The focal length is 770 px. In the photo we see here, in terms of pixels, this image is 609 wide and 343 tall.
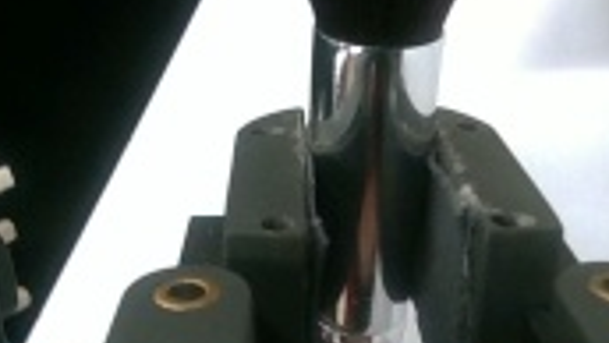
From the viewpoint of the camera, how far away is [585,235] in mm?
210

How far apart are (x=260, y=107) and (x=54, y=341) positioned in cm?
18.9

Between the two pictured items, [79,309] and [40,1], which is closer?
[79,309]

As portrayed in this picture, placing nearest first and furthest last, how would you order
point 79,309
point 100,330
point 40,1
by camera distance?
point 100,330, point 79,309, point 40,1

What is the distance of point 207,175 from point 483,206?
331mm

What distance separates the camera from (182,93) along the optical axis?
481 millimetres

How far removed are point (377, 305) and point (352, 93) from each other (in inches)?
1.02

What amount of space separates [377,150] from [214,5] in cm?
44.2

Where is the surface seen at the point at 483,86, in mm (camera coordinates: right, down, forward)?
(63, -30, 273)

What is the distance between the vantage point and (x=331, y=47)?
85 millimetres

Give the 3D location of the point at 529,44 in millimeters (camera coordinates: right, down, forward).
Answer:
(77, -44, 265)

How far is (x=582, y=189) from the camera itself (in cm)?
21.9

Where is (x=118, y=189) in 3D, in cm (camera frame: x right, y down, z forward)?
(-11.7, 1.1, 48.7)

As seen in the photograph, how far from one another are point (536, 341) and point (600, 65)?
0.18 meters

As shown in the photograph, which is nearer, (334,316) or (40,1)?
(334,316)

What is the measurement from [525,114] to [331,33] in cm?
17.9

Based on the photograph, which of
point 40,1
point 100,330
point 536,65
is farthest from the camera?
point 40,1

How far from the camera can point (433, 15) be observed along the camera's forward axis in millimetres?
82

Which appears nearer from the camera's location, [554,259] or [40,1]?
[554,259]

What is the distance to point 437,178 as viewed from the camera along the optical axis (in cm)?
8.8

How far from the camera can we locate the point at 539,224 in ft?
0.25

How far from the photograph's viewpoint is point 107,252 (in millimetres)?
451

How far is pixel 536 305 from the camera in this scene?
78 millimetres
